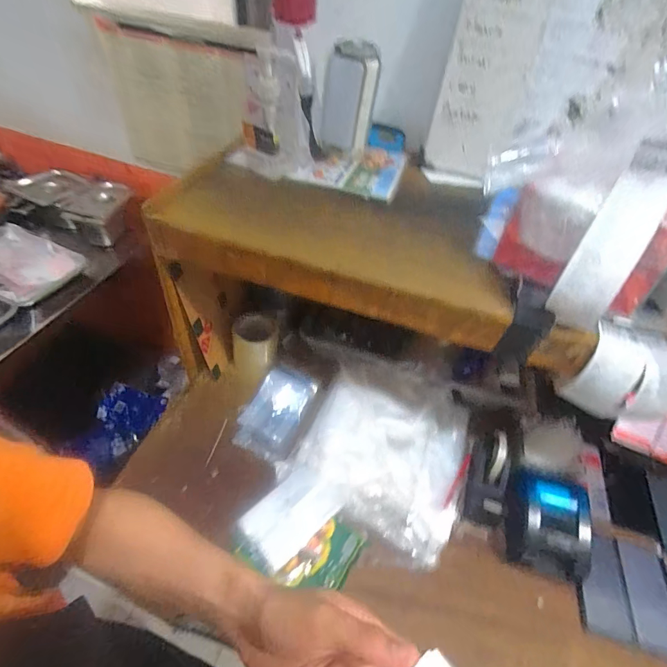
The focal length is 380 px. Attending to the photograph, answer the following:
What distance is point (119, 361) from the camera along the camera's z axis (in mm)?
1316

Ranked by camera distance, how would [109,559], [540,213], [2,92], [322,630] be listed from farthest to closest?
[2,92] → [540,213] → [109,559] → [322,630]

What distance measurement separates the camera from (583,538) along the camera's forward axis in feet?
2.149

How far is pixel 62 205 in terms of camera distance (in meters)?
0.929

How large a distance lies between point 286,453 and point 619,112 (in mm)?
797

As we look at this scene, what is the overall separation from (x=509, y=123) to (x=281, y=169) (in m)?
0.420

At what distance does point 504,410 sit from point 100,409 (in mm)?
1289

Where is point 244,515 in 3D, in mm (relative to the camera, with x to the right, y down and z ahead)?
(-149, 304, 633)

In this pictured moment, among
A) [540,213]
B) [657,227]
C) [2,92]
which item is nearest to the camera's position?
[657,227]

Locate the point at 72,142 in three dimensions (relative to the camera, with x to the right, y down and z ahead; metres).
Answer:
(-0.702, -0.514, 1.016)

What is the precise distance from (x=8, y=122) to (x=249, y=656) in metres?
1.357

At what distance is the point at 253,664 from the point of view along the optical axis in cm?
27.7

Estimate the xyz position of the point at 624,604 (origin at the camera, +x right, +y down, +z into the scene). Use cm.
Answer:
(48.9, 45.4, 63.4)

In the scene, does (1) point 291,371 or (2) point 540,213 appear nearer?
(2) point 540,213

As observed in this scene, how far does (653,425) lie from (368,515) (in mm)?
618

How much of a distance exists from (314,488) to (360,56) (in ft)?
2.352

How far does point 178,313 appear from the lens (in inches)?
27.05

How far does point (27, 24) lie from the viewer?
785 millimetres

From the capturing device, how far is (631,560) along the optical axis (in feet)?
2.199

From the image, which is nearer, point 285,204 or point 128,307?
point 285,204

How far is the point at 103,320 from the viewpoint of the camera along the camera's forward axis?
123.7 centimetres

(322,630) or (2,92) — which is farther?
(2,92)

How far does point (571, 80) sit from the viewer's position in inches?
24.27
